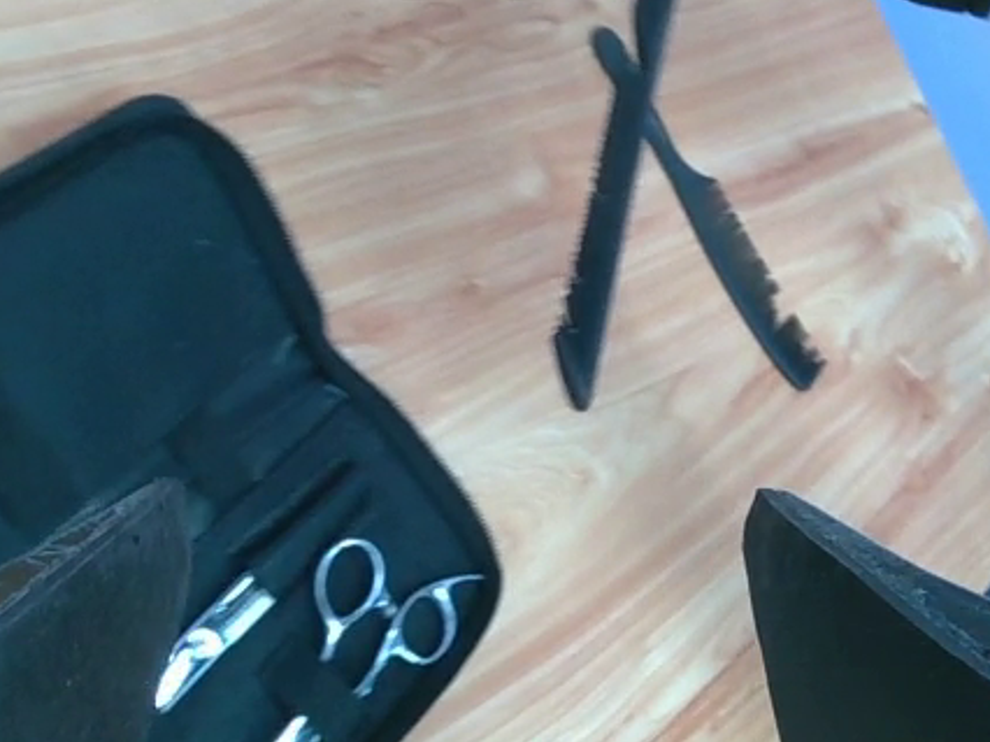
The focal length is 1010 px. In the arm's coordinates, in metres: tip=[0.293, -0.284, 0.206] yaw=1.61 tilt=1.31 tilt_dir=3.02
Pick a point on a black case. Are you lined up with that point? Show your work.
Black case: pixel (63, 350)
Going straight down, the gripper lands at: (139, 646)
Offset right in the picture ~ -0.039 m
Offset up in the picture ~ 0.078 m
Picture right, in the arm's axes = (cos(yaw), sin(yaw)) = (cos(1.61), sin(1.61)) = (-0.039, 0.999)
Picture up, in the arm's axes = (-sin(yaw), cos(yaw)) = (-0.999, -0.039)
Move = offset right * picture right + offset up * picture up = -0.039 * (-0.039, 0.999) + 0.078 * (-0.999, -0.039) = (-0.076, -0.042) m
Target = tip + move = (0.293, -0.284) + (-0.076, -0.042) = (0.217, -0.326) m
Length of the move = sqrt((-0.076)**2 + (-0.042)**2) = 0.087 m
Lined up (within 0.02 m)? 0.087 >= 0.02, so no
